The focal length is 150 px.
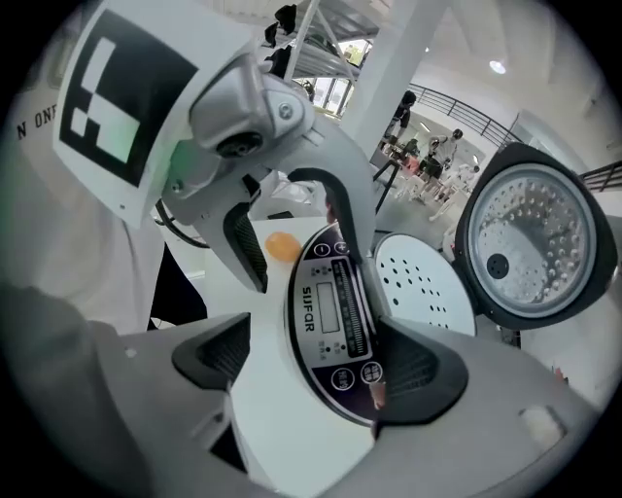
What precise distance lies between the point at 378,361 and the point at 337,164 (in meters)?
0.138

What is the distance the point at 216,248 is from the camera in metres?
0.112

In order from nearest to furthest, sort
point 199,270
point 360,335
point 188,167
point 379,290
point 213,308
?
1. point 188,167
2. point 360,335
3. point 379,290
4. point 213,308
5. point 199,270

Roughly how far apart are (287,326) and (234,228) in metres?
0.090

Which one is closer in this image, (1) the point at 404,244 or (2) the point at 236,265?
(2) the point at 236,265

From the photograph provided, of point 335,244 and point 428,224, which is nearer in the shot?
point 335,244

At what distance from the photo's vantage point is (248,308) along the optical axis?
0.262 m

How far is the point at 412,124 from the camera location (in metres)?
4.010

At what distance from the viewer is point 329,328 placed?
9.8 cm

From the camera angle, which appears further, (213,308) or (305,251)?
(213,308)

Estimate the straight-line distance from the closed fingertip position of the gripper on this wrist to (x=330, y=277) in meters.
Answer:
0.036

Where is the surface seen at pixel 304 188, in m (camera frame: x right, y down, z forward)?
(-0.097, -0.513, 1.278)

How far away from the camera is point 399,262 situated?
0.255m

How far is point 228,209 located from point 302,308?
0.307ft

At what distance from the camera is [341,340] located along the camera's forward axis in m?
0.092

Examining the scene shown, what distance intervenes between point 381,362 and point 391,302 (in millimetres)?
129

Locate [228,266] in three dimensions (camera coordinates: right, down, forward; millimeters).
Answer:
(-79, 20, 122)

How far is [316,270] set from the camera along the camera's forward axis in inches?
5.01

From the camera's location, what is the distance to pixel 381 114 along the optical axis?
2.323 feet

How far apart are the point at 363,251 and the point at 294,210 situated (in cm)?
116.5

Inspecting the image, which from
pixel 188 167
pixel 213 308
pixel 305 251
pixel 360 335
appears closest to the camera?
pixel 188 167

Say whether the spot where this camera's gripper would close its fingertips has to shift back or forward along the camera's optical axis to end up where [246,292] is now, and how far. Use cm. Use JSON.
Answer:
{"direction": "forward", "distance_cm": 17.4}

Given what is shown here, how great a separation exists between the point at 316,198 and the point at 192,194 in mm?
1299

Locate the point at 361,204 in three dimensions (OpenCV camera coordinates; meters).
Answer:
(0.034, -0.029, 0.104)

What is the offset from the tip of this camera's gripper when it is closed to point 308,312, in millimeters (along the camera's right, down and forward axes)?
(2, -1, -1)

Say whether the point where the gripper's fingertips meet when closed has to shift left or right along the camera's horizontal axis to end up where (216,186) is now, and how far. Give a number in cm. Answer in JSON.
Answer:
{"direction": "left", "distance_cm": 6.0}

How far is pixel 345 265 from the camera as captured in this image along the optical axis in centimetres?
13.0
